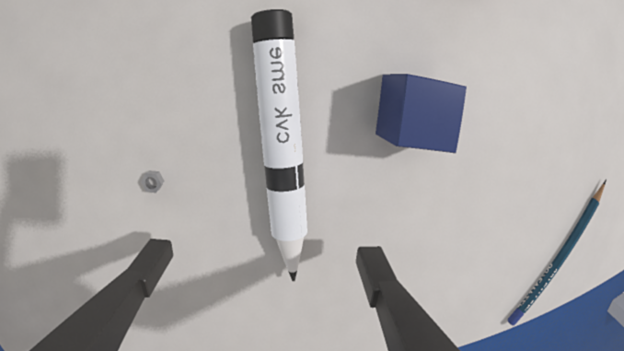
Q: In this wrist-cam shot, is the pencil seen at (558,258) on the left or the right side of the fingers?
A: Hmm, right.
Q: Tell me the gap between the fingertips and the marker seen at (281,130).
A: The fingertips are 5.4 cm from the marker seen at (281,130).
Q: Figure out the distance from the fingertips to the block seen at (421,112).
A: Around 8.9 cm to the block seen at (421,112).
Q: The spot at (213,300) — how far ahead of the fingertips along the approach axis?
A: 2.2 cm along the approach axis.
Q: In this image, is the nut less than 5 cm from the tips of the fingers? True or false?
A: False
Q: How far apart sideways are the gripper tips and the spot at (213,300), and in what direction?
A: Roughly 3.3 cm left for the spot at (213,300).
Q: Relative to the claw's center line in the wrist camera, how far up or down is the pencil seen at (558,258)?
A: 3.9 cm down relative to the gripper axis.
